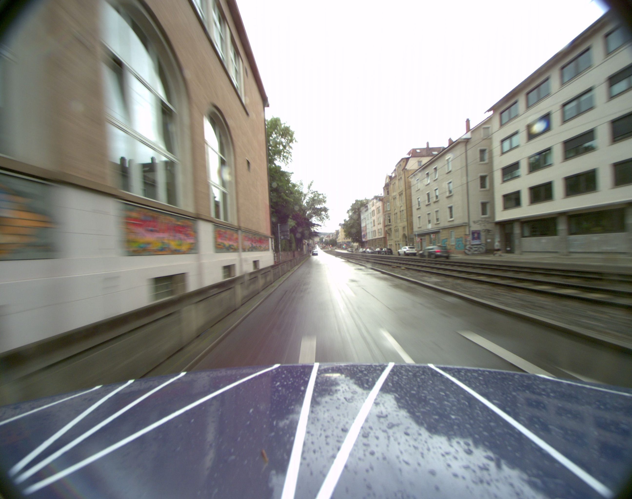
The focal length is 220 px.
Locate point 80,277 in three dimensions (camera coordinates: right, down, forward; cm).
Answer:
(-410, 45, 385)

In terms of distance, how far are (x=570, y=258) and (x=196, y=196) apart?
2398cm

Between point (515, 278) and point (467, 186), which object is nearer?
point (515, 278)

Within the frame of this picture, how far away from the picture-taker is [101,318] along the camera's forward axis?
411 cm

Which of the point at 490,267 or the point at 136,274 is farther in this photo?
the point at 490,267

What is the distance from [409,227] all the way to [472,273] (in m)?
36.8

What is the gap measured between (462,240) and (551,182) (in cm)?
1055

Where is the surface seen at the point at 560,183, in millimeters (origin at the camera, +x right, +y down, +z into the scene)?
(20532, -5784, 18747)

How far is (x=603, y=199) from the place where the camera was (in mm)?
15978

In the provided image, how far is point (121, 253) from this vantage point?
4.76 m

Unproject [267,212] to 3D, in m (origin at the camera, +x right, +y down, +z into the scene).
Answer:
(-4.33, -3.43, 19.41)

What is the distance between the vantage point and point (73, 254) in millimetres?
3769

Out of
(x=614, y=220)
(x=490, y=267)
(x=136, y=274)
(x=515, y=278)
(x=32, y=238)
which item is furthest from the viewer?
(x=614, y=220)

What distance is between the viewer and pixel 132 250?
508 centimetres

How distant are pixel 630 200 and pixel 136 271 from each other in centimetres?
2629

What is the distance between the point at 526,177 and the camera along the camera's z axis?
2169cm

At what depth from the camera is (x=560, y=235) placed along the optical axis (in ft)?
61.7

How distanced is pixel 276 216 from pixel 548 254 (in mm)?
25726

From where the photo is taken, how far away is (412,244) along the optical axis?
3714 cm

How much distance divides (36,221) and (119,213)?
1461 millimetres

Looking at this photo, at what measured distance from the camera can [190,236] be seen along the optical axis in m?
7.41

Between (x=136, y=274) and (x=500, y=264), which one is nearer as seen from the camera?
(x=136, y=274)

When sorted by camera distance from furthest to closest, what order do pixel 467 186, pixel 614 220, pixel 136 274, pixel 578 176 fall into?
pixel 467 186
pixel 578 176
pixel 614 220
pixel 136 274
